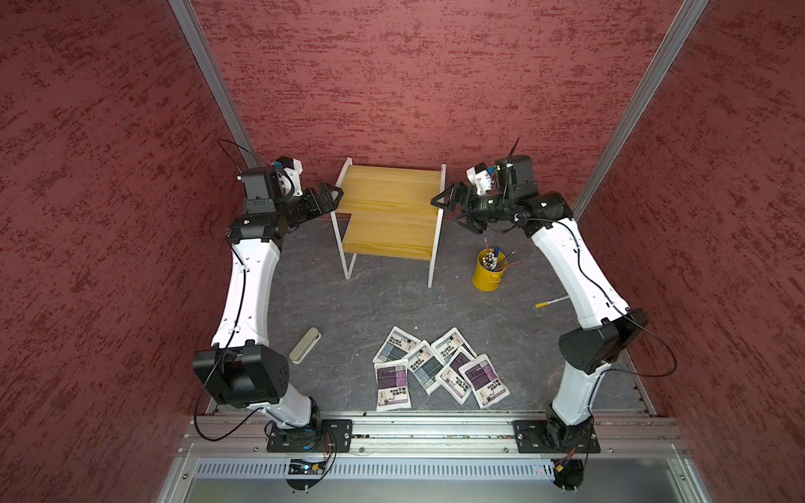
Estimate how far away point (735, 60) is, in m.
0.638
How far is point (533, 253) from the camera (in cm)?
113.7
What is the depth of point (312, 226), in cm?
121.4
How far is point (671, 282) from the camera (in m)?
0.791
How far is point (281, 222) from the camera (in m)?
0.566
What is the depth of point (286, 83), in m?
0.857
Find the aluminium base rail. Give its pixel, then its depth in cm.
(467, 436), 76.6 cm
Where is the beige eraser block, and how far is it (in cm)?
(307, 343), 87.2 cm
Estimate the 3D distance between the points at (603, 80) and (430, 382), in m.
0.969
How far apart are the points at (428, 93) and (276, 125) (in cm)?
48.4
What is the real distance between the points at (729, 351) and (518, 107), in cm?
77.9
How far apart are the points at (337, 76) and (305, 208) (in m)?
0.430
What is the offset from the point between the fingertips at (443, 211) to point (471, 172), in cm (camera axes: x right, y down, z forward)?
6.2, -8.8, -3.0
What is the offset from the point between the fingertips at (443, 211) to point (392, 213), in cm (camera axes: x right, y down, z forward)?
-12.8, 0.1, 5.5
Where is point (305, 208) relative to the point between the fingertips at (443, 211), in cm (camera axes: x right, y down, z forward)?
-31.1, 0.4, -8.0
